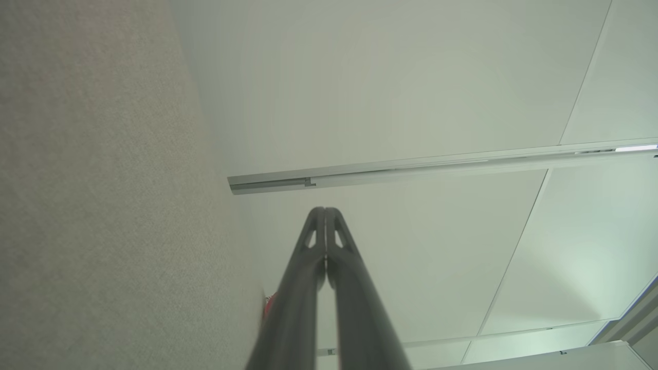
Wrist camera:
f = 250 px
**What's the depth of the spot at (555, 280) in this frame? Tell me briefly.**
42.0 inches from the camera.

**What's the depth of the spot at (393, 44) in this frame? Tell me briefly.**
22.4 inches from the camera.

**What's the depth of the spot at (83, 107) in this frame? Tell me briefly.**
6.4 inches from the camera.

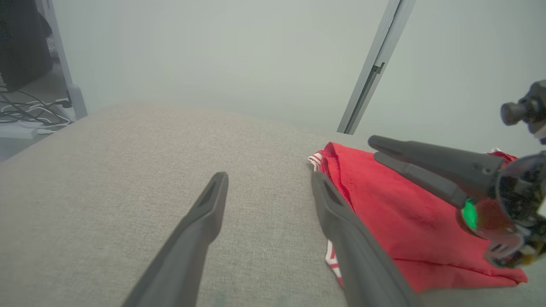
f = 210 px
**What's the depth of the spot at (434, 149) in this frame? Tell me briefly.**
6.0 inches from the camera.

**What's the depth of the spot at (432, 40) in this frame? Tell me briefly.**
23.7 inches from the camera.

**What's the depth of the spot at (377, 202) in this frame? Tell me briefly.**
8.5 inches from the camera.

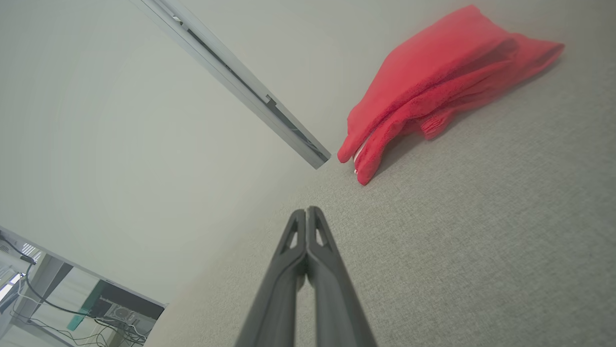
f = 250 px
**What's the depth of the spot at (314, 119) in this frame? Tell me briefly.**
28.0 inches from the camera.

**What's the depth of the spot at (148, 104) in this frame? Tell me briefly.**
26.7 inches from the camera.

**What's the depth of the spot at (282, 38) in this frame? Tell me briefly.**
24.7 inches from the camera.

